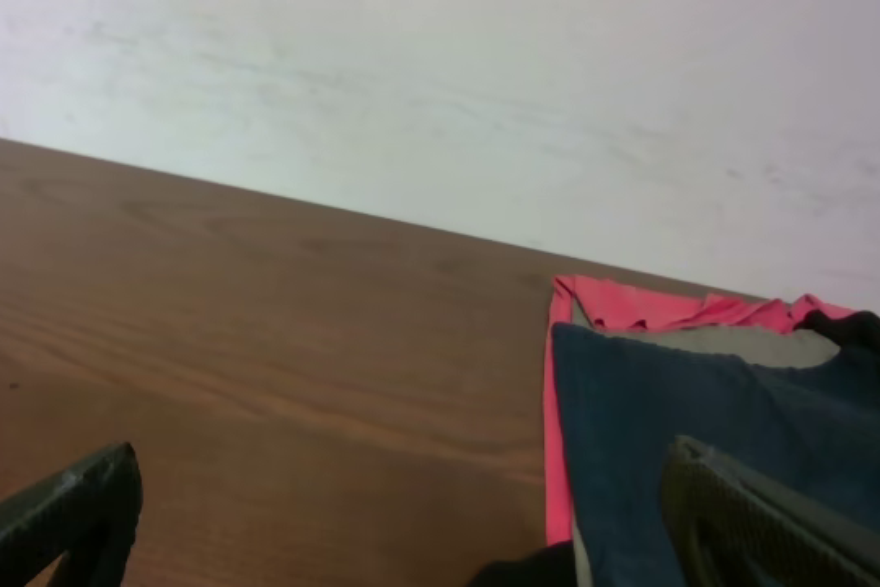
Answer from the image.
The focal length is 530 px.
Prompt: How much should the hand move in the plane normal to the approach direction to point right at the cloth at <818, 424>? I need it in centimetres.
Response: 29.6 cm to the right; 16.7 cm down

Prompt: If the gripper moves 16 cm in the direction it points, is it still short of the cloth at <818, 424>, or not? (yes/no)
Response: Yes

